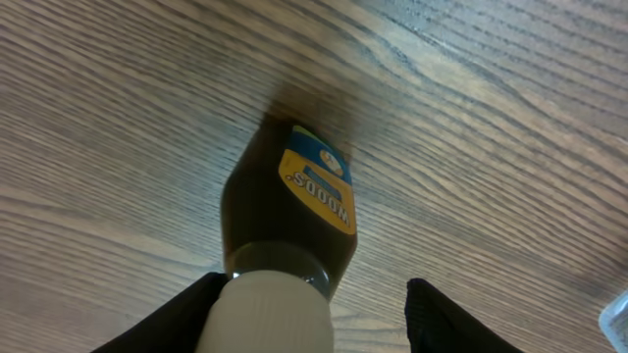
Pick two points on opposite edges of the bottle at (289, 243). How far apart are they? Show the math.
True size ~ 4.2 cm
Endpoints: (223, 233), (352, 254)
Size in pixels = sqrt((352 - 223)**2 + (254 - 233)**2) = 131 px
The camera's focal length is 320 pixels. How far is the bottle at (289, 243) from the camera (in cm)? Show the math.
Depth = focal length * true size / size in pixels = 320 * 4.2 / 131 = 10.3 cm
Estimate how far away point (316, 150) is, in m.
0.135
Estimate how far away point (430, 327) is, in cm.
7.6
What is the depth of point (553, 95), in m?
0.139
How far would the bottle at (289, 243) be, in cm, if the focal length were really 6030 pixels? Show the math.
Depth = focal length * true size / size in pixels = 6030 * 4.2 / 131 = 193.3 cm
